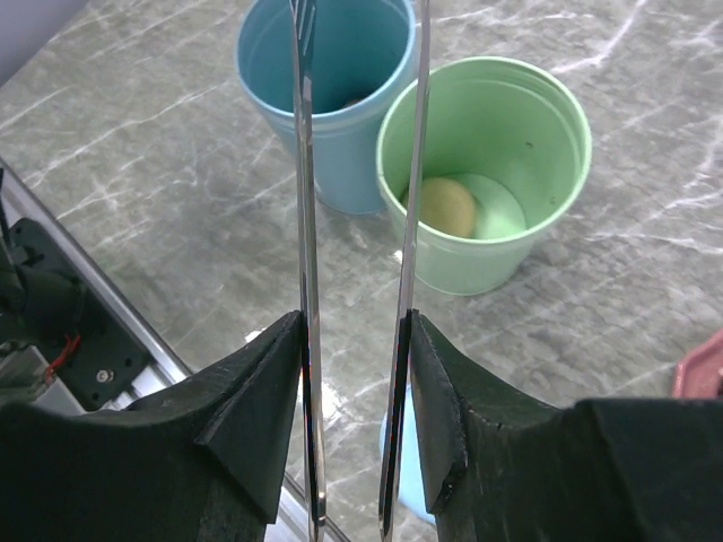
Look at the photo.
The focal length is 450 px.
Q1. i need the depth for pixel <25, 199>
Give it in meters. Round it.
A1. 0.44 meters

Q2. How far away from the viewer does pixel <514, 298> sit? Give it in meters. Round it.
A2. 0.36 meters

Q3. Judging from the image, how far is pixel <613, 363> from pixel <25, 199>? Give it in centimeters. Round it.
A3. 56 centimeters

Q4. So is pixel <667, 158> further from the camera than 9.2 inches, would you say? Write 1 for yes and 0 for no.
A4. 1

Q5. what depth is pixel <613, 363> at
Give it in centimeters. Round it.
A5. 34 centimeters

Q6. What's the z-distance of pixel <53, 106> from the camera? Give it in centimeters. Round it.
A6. 46 centimeters

